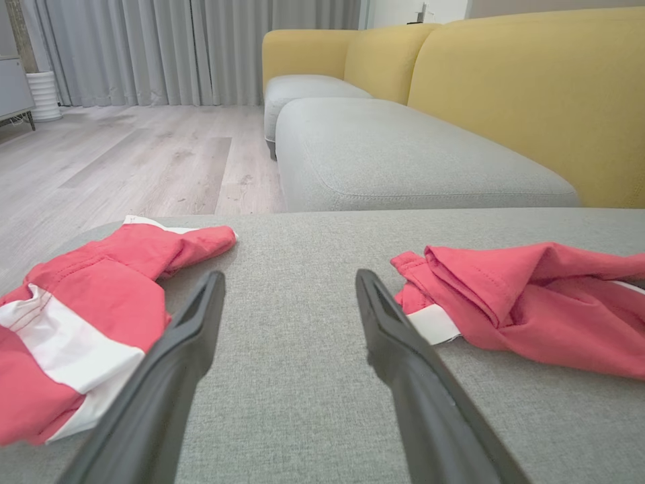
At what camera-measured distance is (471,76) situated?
3.764ft

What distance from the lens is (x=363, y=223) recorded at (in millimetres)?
418

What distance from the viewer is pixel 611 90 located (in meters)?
0.70

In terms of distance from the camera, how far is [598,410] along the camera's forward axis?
0.20 metres

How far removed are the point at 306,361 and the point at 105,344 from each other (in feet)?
0.42

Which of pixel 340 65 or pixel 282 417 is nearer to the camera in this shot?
pixel 282 417

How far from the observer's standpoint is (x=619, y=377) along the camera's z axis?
225 millimetres

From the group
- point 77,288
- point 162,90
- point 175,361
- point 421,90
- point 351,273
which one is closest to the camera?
point 175,361

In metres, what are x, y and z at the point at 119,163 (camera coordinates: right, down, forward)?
(-1.108, -0.435, 1.698)

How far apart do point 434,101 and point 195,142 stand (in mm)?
1474

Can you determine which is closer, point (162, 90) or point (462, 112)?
point (462, 112)

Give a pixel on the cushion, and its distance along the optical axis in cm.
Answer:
(290, 417), 18.5 cm

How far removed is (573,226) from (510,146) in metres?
0.63

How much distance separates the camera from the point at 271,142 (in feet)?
5.97

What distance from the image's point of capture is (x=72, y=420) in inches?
5.93

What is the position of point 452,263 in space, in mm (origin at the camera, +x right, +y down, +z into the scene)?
(93, 16, 246)

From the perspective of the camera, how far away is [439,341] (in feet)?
0.76

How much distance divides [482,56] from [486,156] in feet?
1.79
